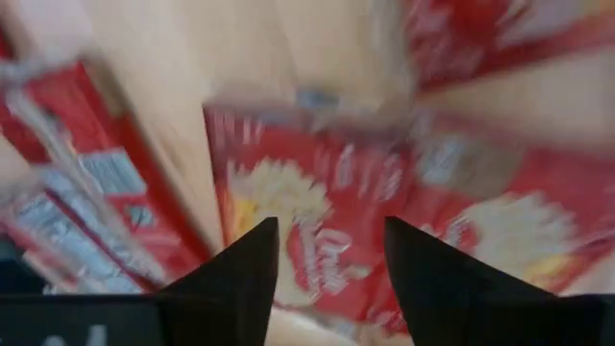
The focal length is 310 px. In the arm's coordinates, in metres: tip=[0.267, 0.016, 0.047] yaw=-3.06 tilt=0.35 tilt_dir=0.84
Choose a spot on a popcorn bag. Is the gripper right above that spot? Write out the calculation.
Popcorn bag: at (148, 238)
Spot straight below the gripper: (359, 137)
Error right in the picture ≈ -0.149 m
Error up in the picture ≈ -0.095 m
Picture right, in the arm's axes = (cos(yaw), sin(yaw)) = (cos(-3.06), sin(-3.06)) = (-0.997, -0.082)
Picture up, in the arm's axes = (-sin(yaw), cos(yaw)) = (0.082, -0.997)
Move = error right · picture right + error up · picture up = -0.149 · (-0.997, -0.082) + (-0.095) · (0.082, -0.997) = (0.141, 0.107) m
New position = tip + move = (0.267, 0.016) + (0.141, 0.107) = (0.408, 0.123) m
Distance to move = √(0.141² + 0.107²) = 0.177 m
Lined up (within 0.02 m)? 0.177 ≥ 0.02, so no
